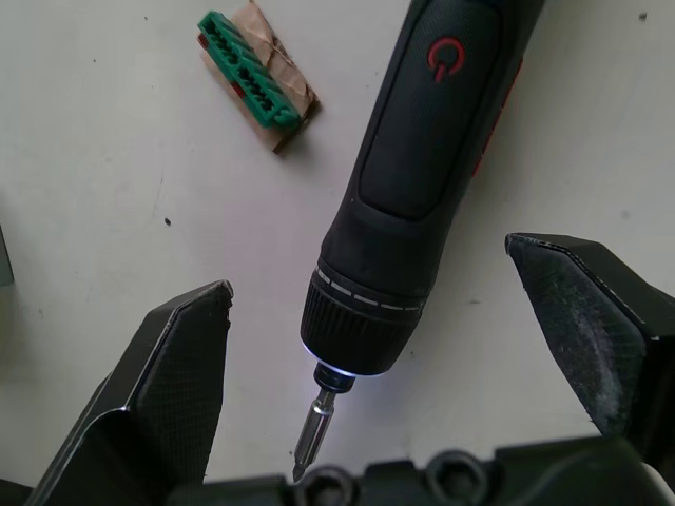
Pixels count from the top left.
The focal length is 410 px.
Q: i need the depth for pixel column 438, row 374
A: about 14.6 cm
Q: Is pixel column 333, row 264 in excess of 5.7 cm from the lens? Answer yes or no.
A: yes
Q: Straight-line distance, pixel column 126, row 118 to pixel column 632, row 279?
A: about 18.3 cm
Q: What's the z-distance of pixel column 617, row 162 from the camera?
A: about 11.6 cm
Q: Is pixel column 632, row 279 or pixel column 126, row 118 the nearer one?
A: pixel column 632, row 279
